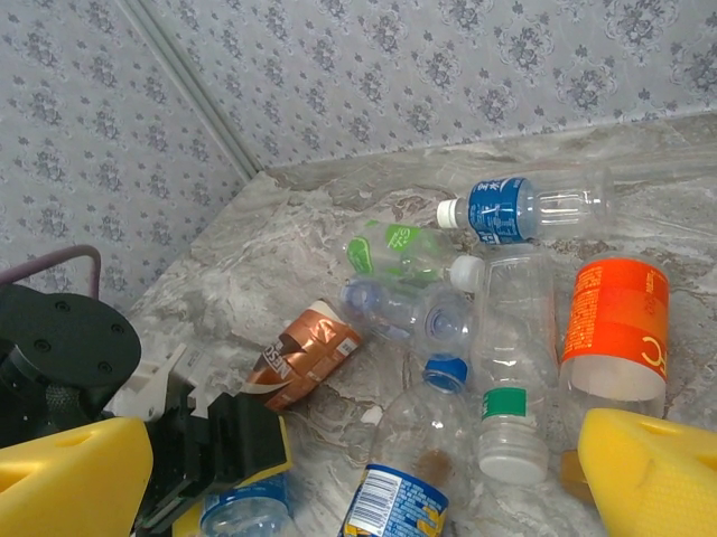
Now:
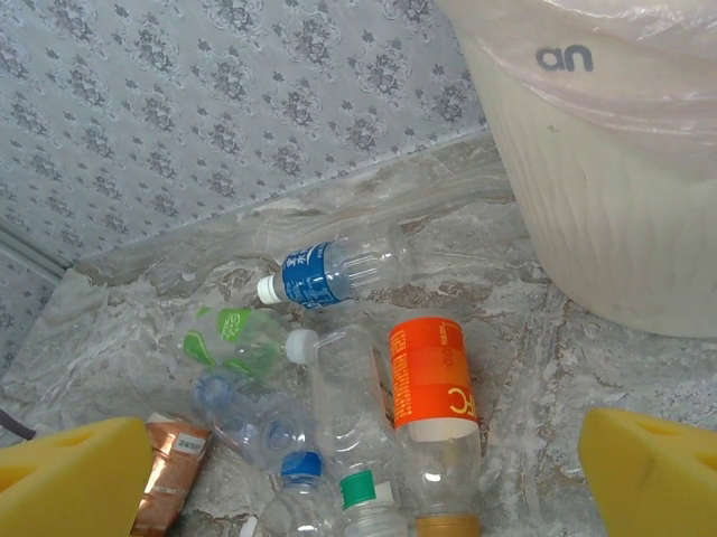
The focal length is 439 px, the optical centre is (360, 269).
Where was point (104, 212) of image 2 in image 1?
[306, 124]
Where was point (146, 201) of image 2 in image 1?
[344, 122]
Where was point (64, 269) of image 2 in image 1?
[256, 171]
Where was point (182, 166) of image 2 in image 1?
[389, 91]
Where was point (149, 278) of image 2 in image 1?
[328, 189]
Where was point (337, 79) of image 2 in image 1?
[582, 19]
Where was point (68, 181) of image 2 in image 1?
[287, 89]
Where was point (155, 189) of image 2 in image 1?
[356, 111]
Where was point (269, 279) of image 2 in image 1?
[452, 202]
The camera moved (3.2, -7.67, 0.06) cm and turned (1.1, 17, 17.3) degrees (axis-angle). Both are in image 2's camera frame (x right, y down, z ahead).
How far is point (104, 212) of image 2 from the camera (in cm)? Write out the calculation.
Match in image 1: (306, 124)
Lens distortion: small
Without the rotation = (306, 124) rotated by (-1.1, -17, -17.3) degrees = (122, 165)
Parallax in y = 165 - 212 = -47 px
Pixels from centre = 165 - 269 = -104 px
Depth = (focal length * move down - pixels from centre * move ahead) / parallax = (439 * (-7.67) - (-104) * 0.06) / (-47) = (-3367.13 - (-6.24)) / (-47) = -3360.89 / (-47) = 71.5 cm
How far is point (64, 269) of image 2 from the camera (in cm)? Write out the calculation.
Match in image 1: (256, 171)
Lens distortion: small
Without the rotation = (256, 171) rotated by (-1.1, -17, -17.3) degrees = (78, 228)
Parallax in y = 228 - 269 = -41 px
Pixels from centre = 228 - 269 = -41 px
Depth = (focal length * move down - pixels from centre * move ahead) / parallax = (439 * (-7.67) - (-41) * 0.06) / (-41) = (-3367.13 - (-2.46)) / (-41) = -3364.67 / (-41) = 82.1 cm
